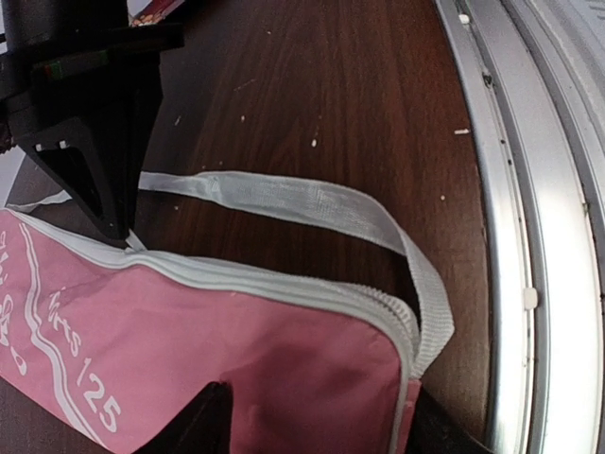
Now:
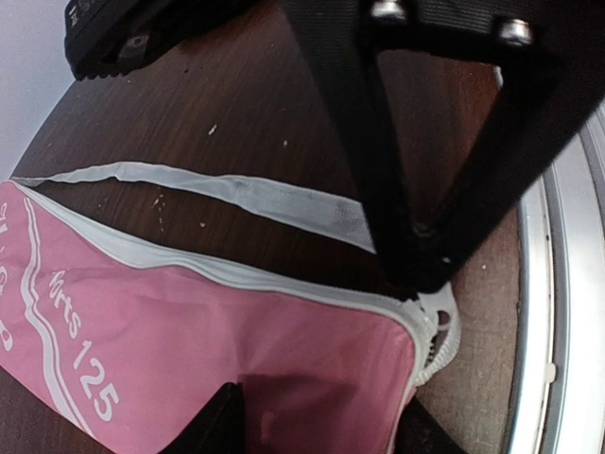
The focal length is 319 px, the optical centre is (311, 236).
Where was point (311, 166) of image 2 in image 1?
[267, 135]
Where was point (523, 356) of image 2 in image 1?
[497, 282]
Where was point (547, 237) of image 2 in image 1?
[509, 162]
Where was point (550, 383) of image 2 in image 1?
[534, 309]
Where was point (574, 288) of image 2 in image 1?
[543, 206]
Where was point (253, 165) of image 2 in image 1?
[216, 145]
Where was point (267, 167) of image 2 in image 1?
[228, 144]
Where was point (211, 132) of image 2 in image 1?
[176, 123]
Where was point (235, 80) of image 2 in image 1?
[195, 72]
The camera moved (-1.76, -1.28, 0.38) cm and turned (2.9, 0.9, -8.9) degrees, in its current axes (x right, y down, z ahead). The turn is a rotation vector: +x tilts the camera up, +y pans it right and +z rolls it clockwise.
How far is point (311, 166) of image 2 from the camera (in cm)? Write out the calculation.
Same point in image 1: (267, 135)
Lens distortion: small
With the camera's turn undone = (267, 135) rotated by (-2.9, -0.9, 8.9) degrees = (277, 146)
Parallax in x = 277 − 311 = -34 px
Pixels from centre = 277 − 311 = -34 px
Depth = (focal length × move right − pixels from centre × move ahead) ÷ parallax = (319 × (-1.76) − (-34) × 0.38) ÷ (-34) = (-561.44 − (-12.92)) ÷ (-34) = -548.52 ÷ (-34) = 16.1 cm
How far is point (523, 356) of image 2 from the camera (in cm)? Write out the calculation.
Same point in image 1: (497, 282)
Lens distortion: too large to triangulate
Estimated depth ≈ 9.2 cm
